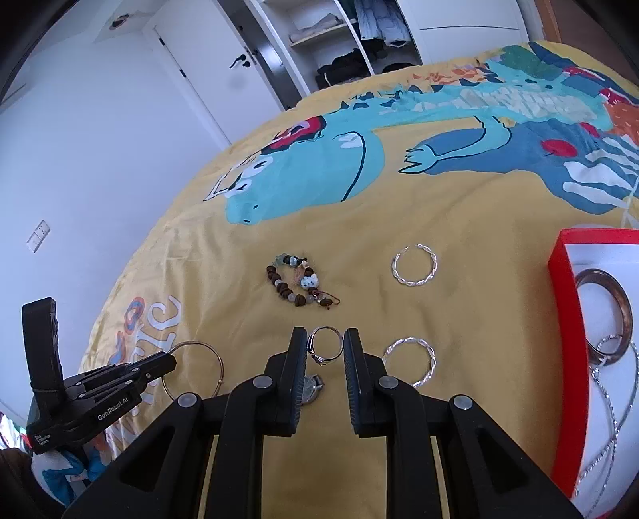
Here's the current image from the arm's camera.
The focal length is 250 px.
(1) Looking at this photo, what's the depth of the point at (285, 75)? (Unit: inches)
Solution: 53.2 in
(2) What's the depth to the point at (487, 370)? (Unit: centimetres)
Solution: 12.5 cm
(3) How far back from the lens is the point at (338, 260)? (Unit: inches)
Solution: 9.5 in
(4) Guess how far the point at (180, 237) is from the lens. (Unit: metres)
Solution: 0.466 m
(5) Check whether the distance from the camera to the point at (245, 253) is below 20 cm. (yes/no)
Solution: no
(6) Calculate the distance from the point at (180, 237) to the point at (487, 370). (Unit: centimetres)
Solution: 55.7 cm
